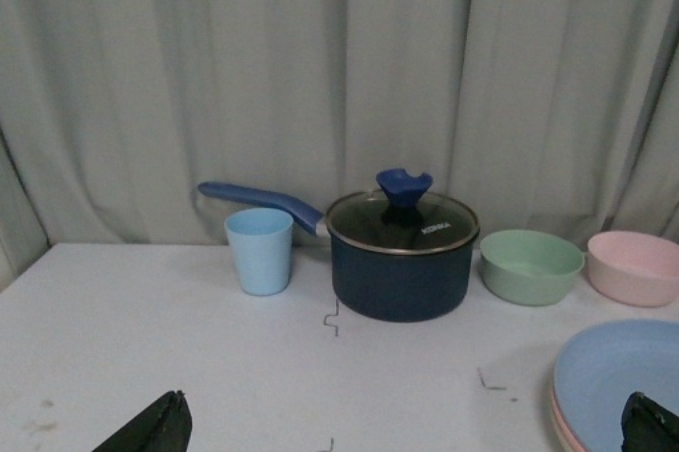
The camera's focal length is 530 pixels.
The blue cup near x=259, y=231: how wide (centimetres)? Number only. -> 6.4
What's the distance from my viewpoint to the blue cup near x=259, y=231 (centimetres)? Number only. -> 63.1
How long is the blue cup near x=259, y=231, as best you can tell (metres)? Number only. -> 0.103
